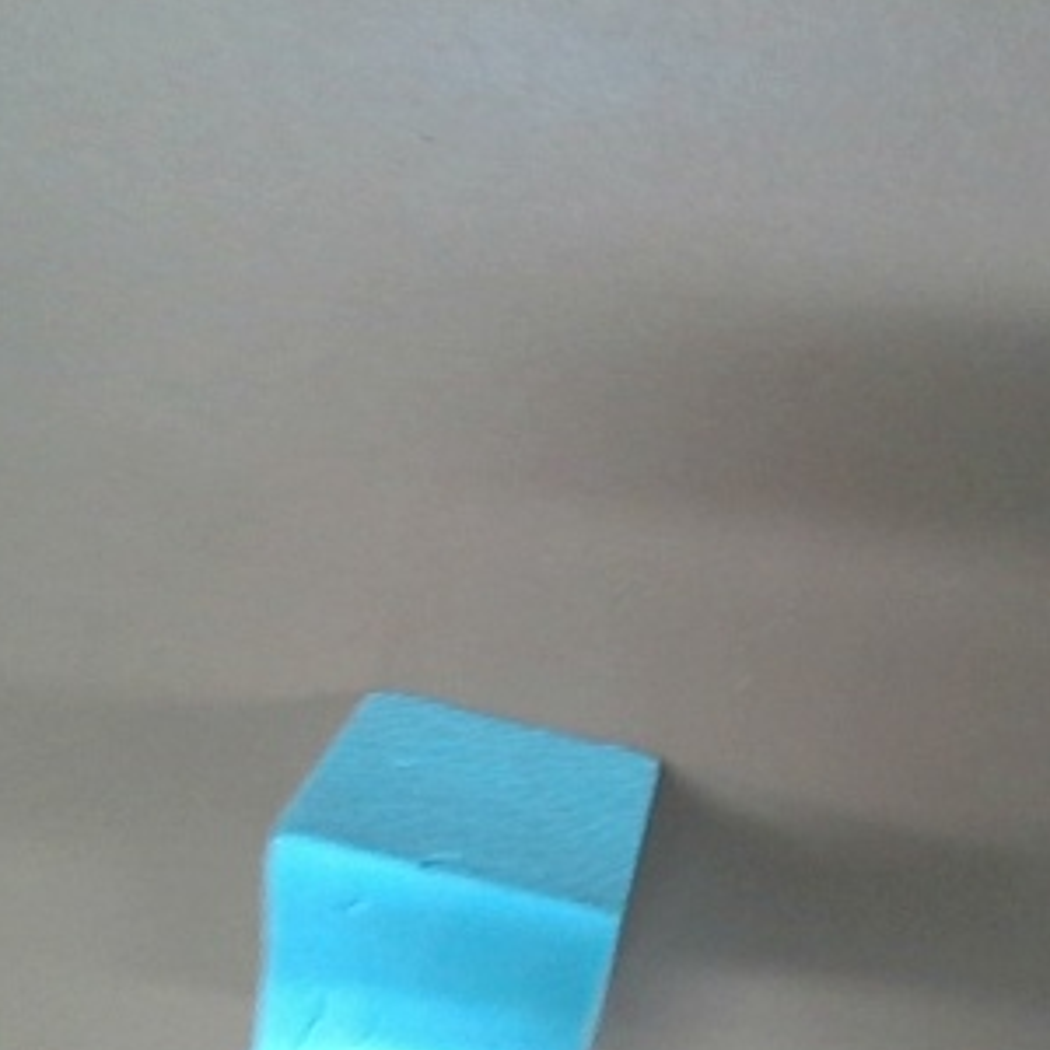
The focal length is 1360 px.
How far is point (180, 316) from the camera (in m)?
0.249
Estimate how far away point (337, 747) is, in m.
0.252
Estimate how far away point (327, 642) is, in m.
0.272
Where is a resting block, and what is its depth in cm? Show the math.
Location: (453, 852)
Edge pixels: (267, 896), (606, 981)
Span in the image = √((606 − 267)² + (981 − 896)²) = 349 px
True span ≈ 5.8 cm
Distance from the camera = focal length × true span ÷ span in the image = 1360 × 5.8 ÷ 349 = 22.6 cm
